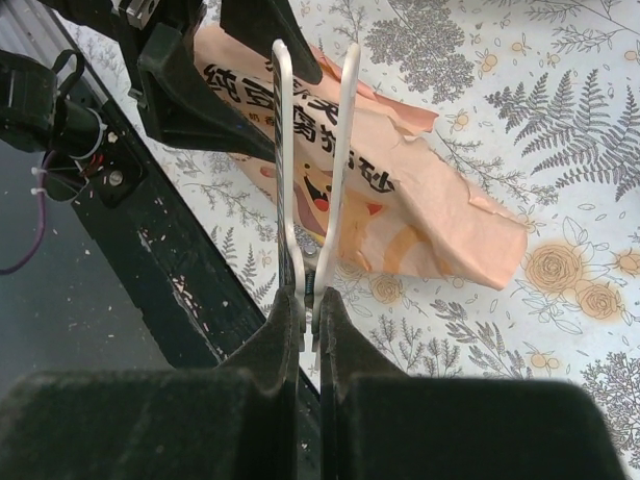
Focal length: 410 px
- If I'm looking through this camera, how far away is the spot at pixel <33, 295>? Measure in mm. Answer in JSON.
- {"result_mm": 526}
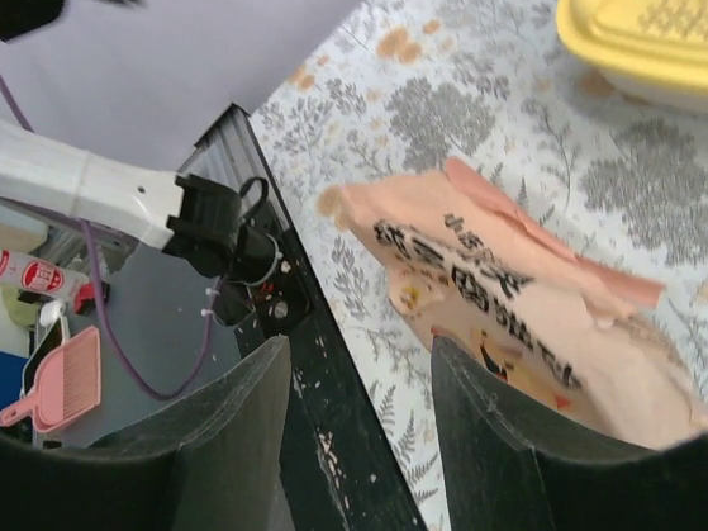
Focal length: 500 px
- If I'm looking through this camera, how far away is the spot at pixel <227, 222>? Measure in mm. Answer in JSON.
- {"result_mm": 511}
